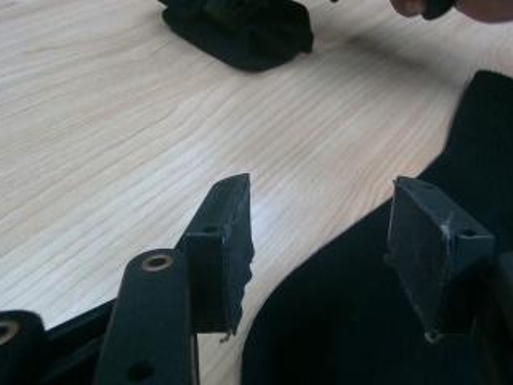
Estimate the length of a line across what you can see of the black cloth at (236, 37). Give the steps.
True size ≈ 8.2 cm
Edge pixels: (191, 41), (311, 32)
Size in pixels = sqrt((311 - 191)^2 + (41 - 32)^2) = 120 px
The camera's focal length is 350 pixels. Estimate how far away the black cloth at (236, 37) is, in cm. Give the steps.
Distance from the camera = focal length * true size / size in pixels = 350 * 8.2 / 120 = 23.9 cm
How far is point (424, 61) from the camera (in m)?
0.27
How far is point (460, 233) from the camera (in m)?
0.07
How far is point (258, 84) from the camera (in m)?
0.22
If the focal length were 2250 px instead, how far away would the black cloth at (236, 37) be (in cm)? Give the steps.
Distance from the camera = focal length * true size / size in pixels = 2250 * 8.2 / 120 = 153.8 cm
